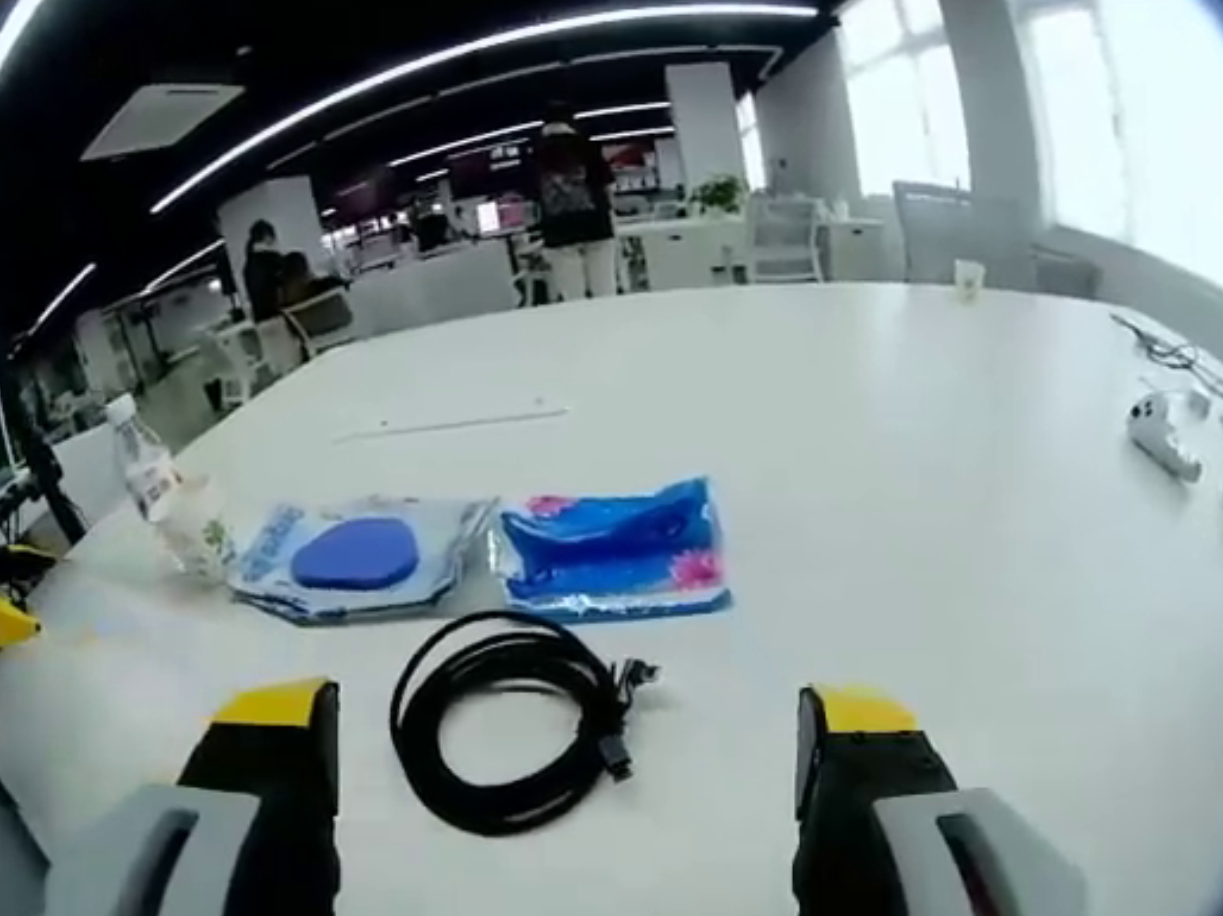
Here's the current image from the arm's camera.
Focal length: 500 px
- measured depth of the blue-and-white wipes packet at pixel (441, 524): 35.7cm
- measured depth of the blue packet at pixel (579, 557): 29.7cm
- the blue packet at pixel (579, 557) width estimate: 13.3cm
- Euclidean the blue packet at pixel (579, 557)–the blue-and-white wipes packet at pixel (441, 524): 11.6cm
